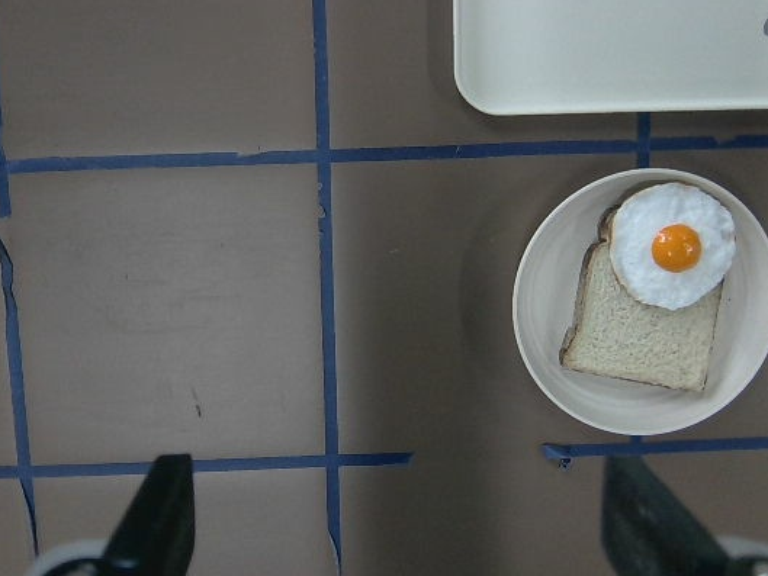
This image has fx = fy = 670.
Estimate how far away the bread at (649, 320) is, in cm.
51.3
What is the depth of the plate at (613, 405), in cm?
50.8
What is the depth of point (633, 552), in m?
0.13
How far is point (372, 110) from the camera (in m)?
0.51
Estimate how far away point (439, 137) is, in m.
0.51
